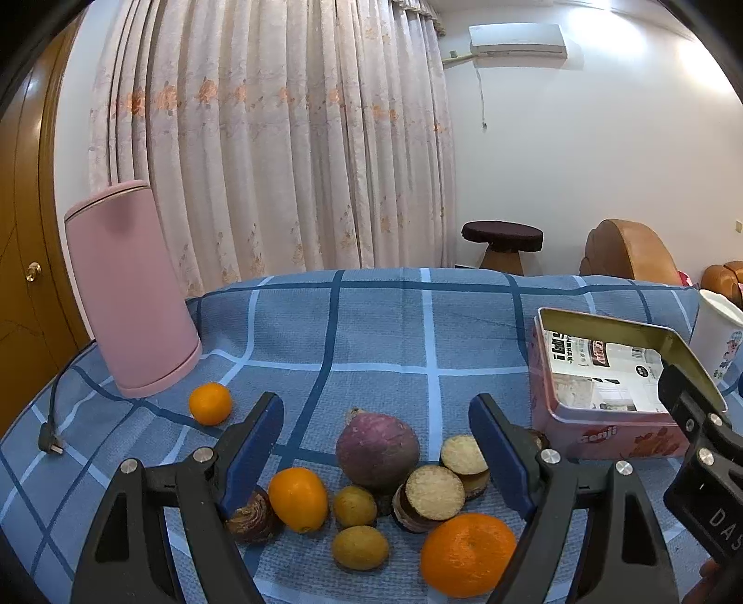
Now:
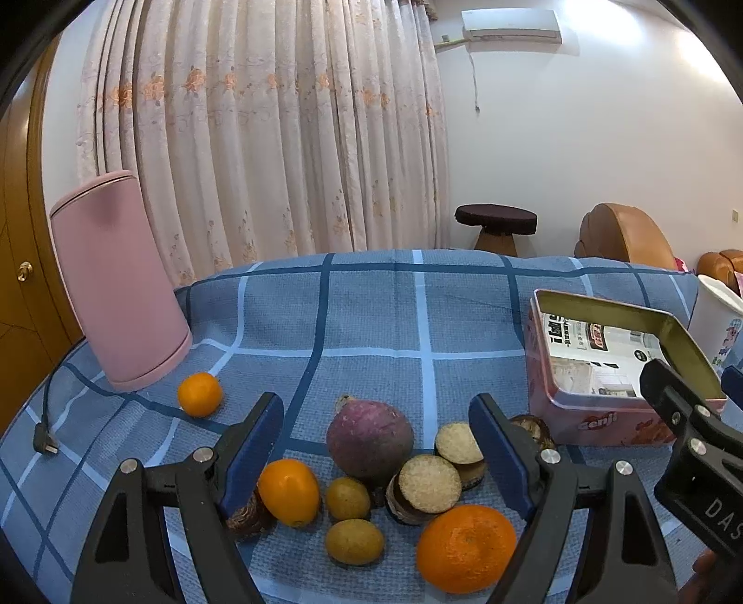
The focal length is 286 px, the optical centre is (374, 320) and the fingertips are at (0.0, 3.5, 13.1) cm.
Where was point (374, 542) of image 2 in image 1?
[379, 548]
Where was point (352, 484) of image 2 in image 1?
[359, 492]
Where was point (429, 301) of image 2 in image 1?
[436, 318]
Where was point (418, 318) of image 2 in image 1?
[425, 335]
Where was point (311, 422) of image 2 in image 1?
[320, 433]
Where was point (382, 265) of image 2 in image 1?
[391, 283]
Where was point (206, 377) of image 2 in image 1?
[217, 387]
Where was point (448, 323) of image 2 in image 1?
[454, 340]
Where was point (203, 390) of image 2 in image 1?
[213, 400]
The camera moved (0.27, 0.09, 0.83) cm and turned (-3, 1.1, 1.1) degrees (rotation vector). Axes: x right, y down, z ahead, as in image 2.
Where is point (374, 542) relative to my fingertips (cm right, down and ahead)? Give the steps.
Match in image 1: (379, 548)
Lens distortion: too large to triangulate
Depth ≈ 10.7 cm
Right of the camera ≈ 0.0 cm
Down from the camera ≈ 10.7 cm
Offset = (right, down, depth) - fingertips = (0.0, 10.7, 10.7) - (0.0, 3.5, 13.1) = (0.0, 7.2, -2.4) cm
Between the fingers? no
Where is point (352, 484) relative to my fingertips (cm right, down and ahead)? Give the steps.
Match in image 1: (359, 492)
Lens distortion: too large to triangulate
Depth ≈ 13.6 cm
Right of the camera ≈ -1.2 cm
Down from the camera ≈ 8.9 cm
Offset = (right, down, depth) - fingertips = (-1.2, 8.9, 13.6) - (0.0, 3.5, 13.1) = (-1.2, 5.4, 0.5) cm
Between the fingers? no
